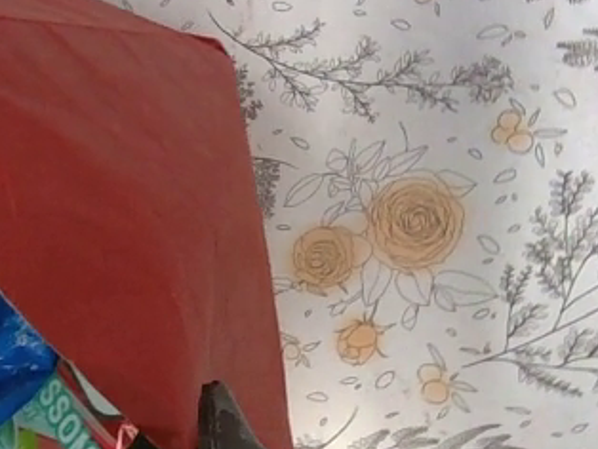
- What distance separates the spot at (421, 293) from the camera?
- 322mm from the camera.
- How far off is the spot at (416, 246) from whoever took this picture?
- That's 323mm.
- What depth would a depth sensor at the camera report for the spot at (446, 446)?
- Approximately 318mm.
